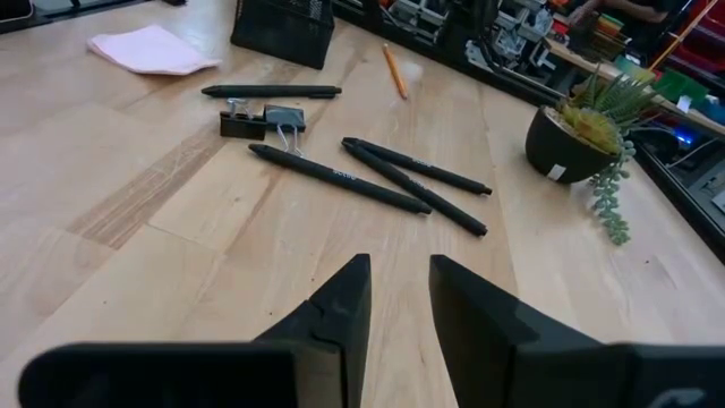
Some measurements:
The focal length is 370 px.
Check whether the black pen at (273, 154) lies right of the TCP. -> nope
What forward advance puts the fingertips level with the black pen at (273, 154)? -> 16.6 centimeters
